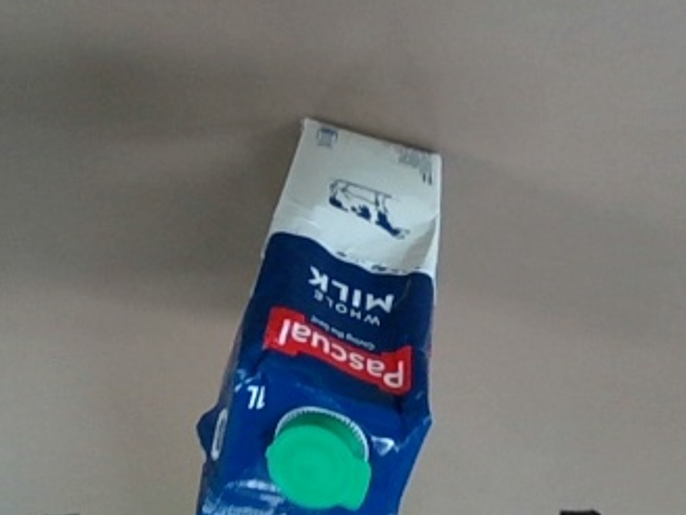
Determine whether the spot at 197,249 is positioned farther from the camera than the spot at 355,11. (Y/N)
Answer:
Y
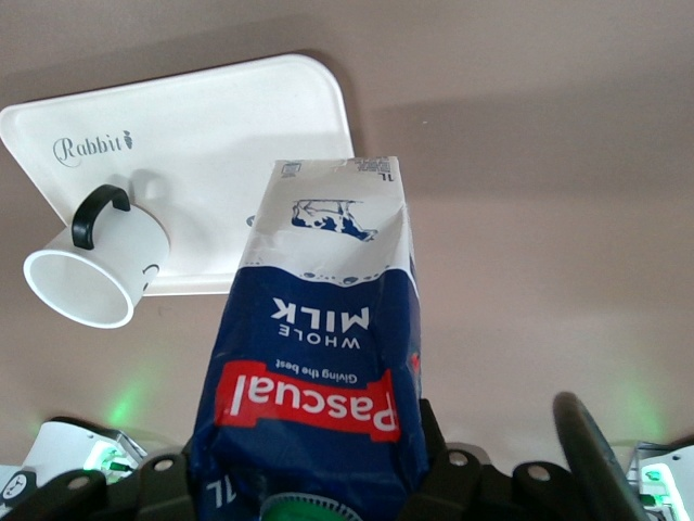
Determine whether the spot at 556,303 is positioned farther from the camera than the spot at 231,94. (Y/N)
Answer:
Y
